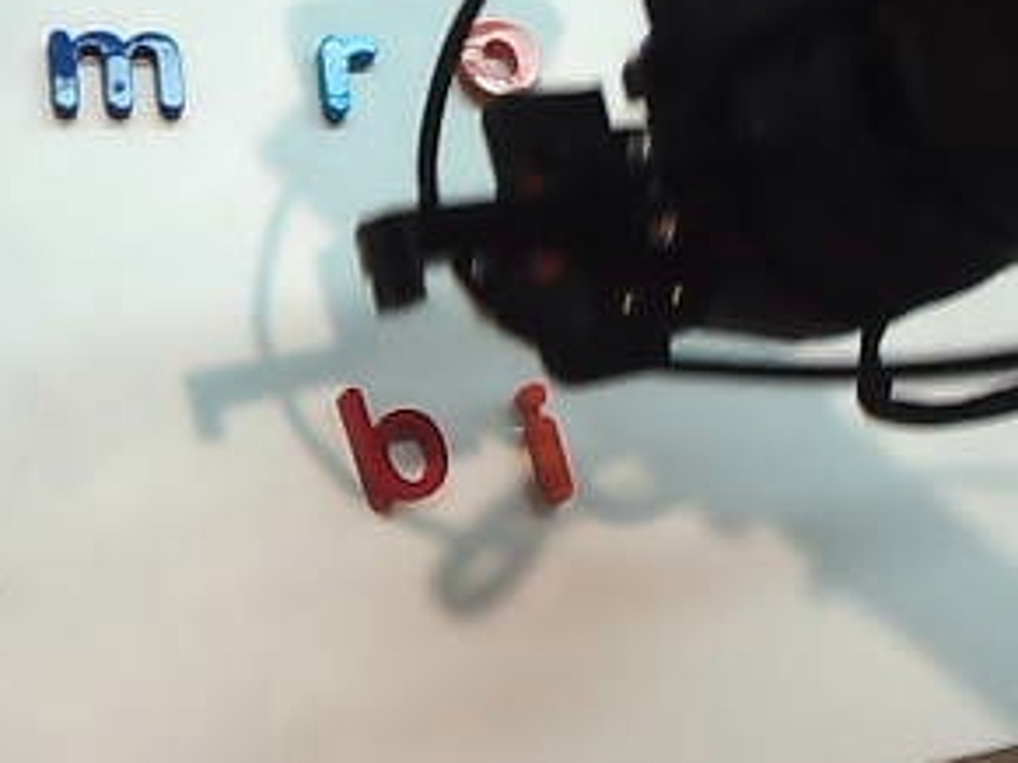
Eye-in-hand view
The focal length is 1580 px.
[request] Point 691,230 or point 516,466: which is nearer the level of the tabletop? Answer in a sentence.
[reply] Of point 691,230 and point 516,466, point 516,466 is lower.
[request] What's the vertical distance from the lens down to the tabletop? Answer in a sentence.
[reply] The lens's height over the tabletop is 38.5 cm.
